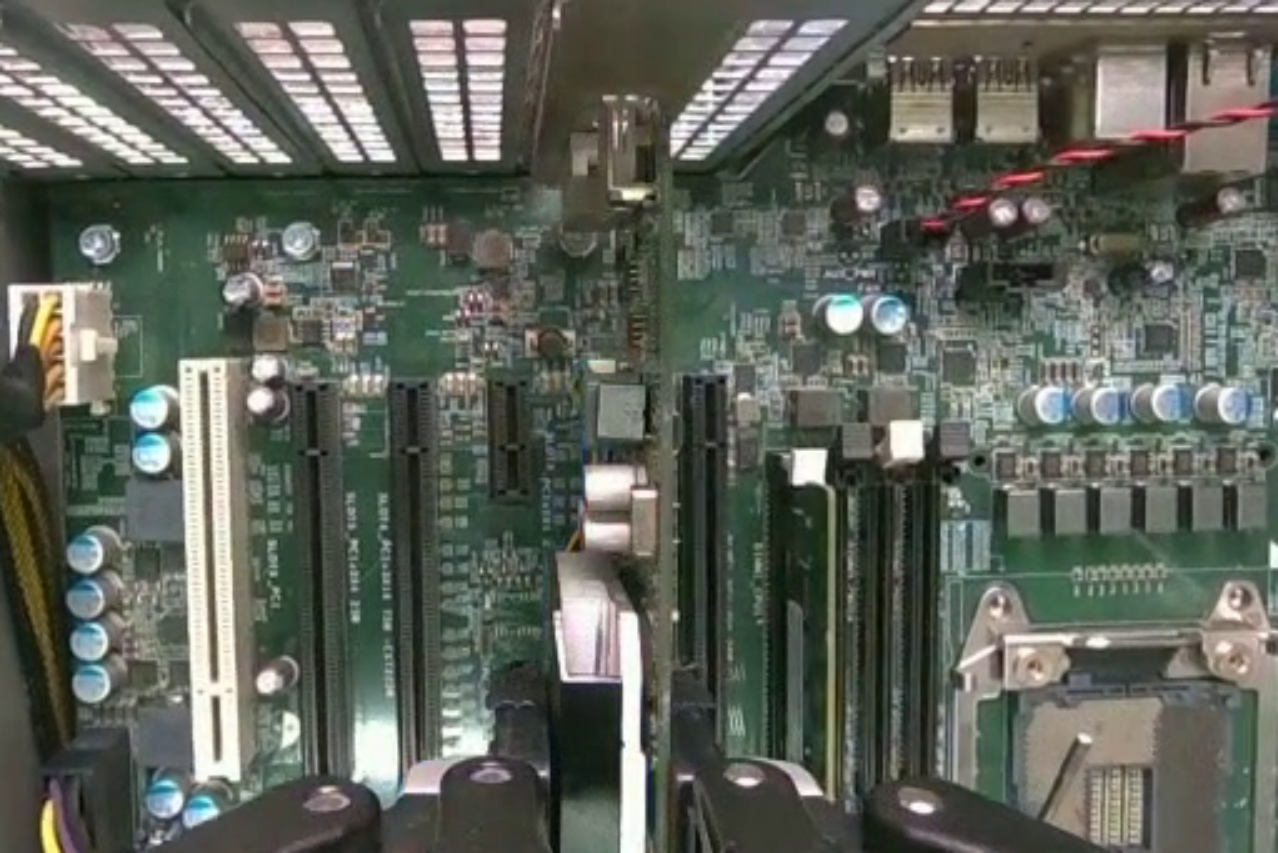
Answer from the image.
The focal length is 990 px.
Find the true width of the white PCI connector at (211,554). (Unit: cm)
1.3 cm.
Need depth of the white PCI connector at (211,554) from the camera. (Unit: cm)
19.8 cm.
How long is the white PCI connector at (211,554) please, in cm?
8.5 cm.
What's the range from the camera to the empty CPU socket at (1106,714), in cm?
21.8 cm.
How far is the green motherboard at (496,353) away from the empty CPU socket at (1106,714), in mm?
158 mm.
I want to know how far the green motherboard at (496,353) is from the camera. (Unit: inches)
8.3 in.
